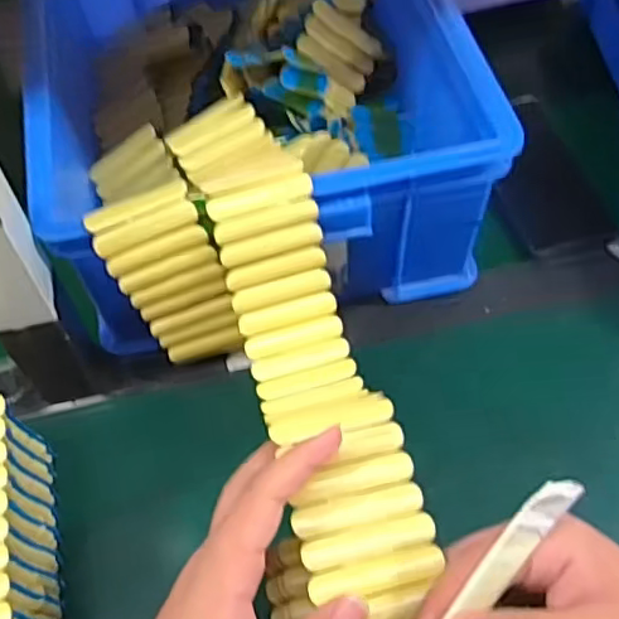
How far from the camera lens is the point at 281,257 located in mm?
441

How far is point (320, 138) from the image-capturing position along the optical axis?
46.5 centimetres

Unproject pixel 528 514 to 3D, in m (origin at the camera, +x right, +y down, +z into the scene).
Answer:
(0.089, 0.084, 0.287)

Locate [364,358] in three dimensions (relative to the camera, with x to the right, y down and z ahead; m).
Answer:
(0.040, 0.037, 0.521)

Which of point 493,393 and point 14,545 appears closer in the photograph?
point 14,545

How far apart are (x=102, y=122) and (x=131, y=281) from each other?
25.1cm

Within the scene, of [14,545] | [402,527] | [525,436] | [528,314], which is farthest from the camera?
[528,314]

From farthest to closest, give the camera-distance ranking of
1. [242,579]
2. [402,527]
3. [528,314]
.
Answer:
[528,314] → [402,527] → [242,579]

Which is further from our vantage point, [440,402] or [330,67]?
[330,67]

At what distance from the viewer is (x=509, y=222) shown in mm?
596

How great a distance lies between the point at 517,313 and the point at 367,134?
183 mm

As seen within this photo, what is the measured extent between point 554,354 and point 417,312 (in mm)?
104

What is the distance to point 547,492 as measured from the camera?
0.283 m

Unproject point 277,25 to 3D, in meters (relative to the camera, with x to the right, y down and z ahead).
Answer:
(-0.025, -0.223, 0.581)

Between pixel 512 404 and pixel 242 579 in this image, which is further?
pixel 512 404

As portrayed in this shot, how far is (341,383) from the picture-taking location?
0.436 meters

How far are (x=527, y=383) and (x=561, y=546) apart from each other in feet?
0.743

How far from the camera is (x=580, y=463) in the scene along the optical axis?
18.99 inches

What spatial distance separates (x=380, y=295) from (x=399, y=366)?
0.065 metres

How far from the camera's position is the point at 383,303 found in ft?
1.827

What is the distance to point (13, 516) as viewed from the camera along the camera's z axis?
390 millimetres

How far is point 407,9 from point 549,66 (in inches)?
13.71

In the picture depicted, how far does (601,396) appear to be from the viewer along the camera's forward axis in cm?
51.0
